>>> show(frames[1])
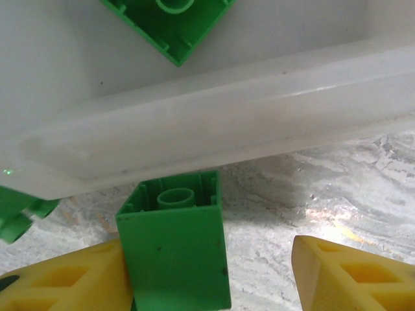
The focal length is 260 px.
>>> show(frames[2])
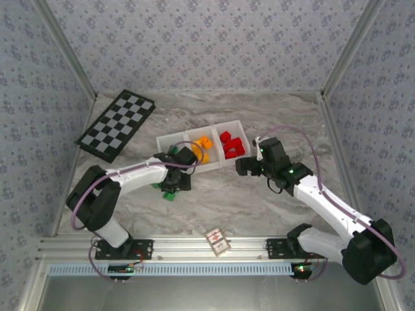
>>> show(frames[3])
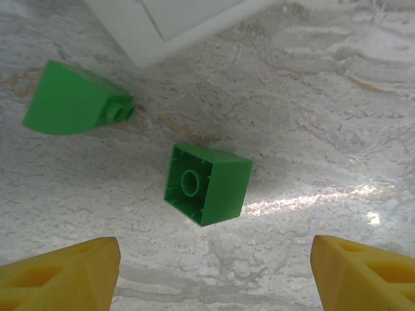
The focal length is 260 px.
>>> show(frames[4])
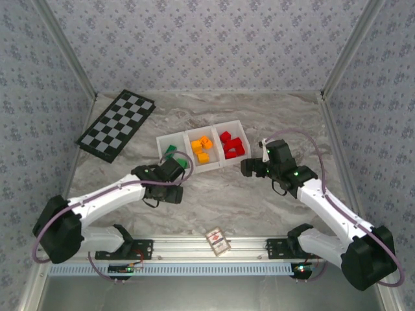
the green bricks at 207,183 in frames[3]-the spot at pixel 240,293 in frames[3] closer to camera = The green bricks at 207,183 in frames[3].
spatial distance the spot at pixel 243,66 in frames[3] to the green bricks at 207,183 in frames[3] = 0.063 m.
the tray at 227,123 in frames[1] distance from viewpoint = 0.056 m.
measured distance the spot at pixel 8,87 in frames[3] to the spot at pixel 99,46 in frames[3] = 0.056 m.
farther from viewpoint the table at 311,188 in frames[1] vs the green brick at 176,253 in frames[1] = The table.
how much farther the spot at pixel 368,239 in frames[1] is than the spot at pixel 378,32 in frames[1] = 0.024 m.
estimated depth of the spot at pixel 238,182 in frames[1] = 0.104 m.
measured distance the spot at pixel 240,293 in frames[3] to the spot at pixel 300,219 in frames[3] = 0.061 m.
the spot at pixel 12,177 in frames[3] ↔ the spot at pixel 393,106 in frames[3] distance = 0.218 m.
